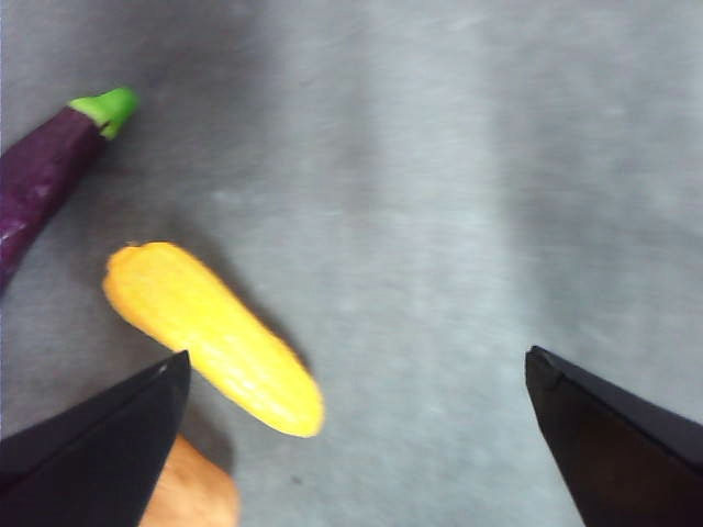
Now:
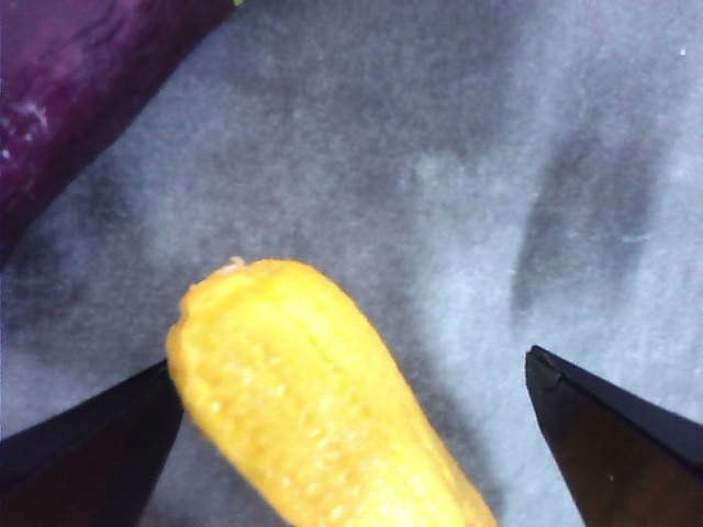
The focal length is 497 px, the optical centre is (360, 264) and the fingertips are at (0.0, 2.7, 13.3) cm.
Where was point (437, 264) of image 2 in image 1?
[236, 240]
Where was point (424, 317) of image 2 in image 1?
[237, 267]
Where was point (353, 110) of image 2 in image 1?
[175, 176]
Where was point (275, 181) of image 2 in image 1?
[143, 213]
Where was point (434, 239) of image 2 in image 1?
[231, 229]
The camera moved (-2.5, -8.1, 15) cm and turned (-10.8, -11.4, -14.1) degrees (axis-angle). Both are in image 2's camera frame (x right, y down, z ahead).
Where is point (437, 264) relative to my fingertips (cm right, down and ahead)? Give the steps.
Match in image 1: (236, 240)
Lens distortion: small
Corrected for the turn = (236, 240) rotated by (10.8, 11.4, 14.1) degrees = (356, 129)
Parallax in y = 129 - 264 = -135 px
Pixels from centre = 129 - 264 = -135 px
Depth = (focal length * move down - pixels from centre * move ahead) / parallax = (497 * (-8.1) - (-135) * 15) / (-135) = (-4025.7 - (-2025)) / (-135) = -2000.7 / (-135) = 14.8 cm
Right of the camera = (x - centre x) * depth / focal length = (437 - 360) * 14.8 / 497 = 2.3 cm
Down from the camera = (y - centre y) * depth / focal length = (264 - 264) * 14.8 / 497 = 0.0 cm
From the fingertips = (right, down, depth) - fingertips = (2.3, 0.0, 14.8) - (0.0, 2.7, 13.3) = (2.3, -2.7, 1.5) cm
Between the fingers? no
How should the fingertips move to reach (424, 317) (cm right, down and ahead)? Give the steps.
Match in image 1: (237, 267)
Lens distortion: small
Corrected for the turn = (237, 267) rotated by (10.8, 11.4, 14.1) degrees = (351, 156)
Parallax in y = 156 - 317 = -161 px
Pixels from centre = 156 - 264 = -108 px
Depth = (focal length * move down - pixels from centre * move ahead) / parallax = (497 * (-8.1) - (-108) * 15) / (-161) = (-4025.7 - (-1620)) / (-161) = -2405.7 / (-161) = 14.9 cm
Right of the camera = (x - centre x) * depth / focal length = (424 - 360) * 14.9 / 497 = 1.9 cm
Down from the camera = (y - centre y) * depth / focal length = (317 - 264) * 14.9 / 497 = 1.6 cm
From the fingertips = (right, down, depth) - fingertips = (1.9, 1.6, 14.9) - (0.0, 2.7, 13.3) = (1.9, -1.1, 1.6) cm
Between the fingers? no
